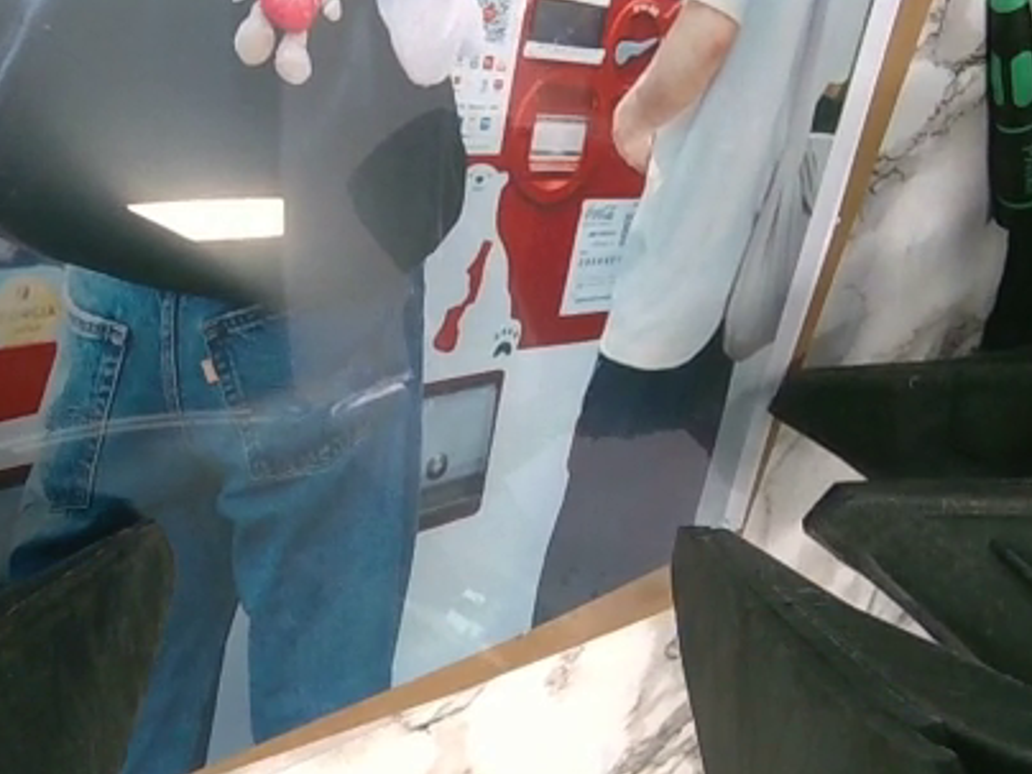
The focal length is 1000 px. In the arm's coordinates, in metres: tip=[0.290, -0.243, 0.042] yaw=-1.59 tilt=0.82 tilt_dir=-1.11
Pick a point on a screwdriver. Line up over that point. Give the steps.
Screwdriver: at (1020, 185)
Spot straight below the gripper: (299, 474)
Gap right in the picture ≈ 0.288 m
Gap up in the picture ≈ -0.007 m, ignoring height (the point only appears above the landing spot because of the viewpoint)
Picture right, in the arm's axes = (cos(yaw), sin(yaw)) = (cos(-1.59), sin(-1.59)) = (-0.019, -1.000)
Picture up, in the arm's axes = (-sin(yaw), cos(yaw)) = (1.000, -0.019)
Move = gap right × picture right + gap up × picture up = 0.288 × (-0.019, -1.000) + (-0.007) × (1.000, -0.019) = (-0.012, -0.288) m
Target = tip + move = (0.290, -0.243) + (-0.012, -0.288) = (0.278, -0.531) m
Length of the move = √((-0.012)² + (-0.288)²) = 0.288 m
Already lined up (within 0.02 m)? 0.288 ≥ 0.02, so no
